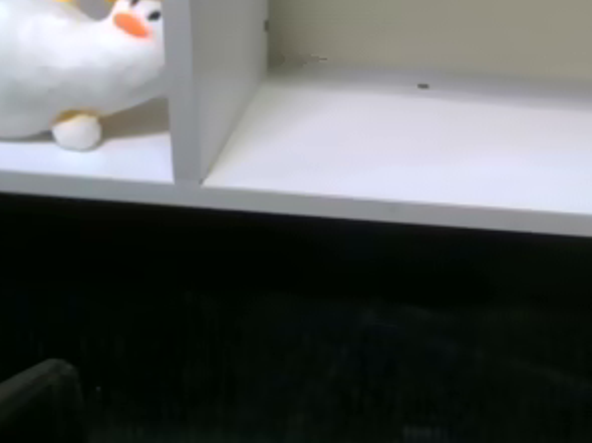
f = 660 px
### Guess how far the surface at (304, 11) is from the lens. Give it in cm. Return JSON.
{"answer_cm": 50}

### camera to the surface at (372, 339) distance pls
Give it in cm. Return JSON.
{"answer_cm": 39}

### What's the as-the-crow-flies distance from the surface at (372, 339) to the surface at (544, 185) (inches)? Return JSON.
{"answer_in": 5}

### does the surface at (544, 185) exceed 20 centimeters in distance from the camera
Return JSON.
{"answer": true}

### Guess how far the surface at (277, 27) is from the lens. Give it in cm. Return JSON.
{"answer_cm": 51}

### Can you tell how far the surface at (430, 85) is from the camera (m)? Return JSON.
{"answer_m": 0.47}

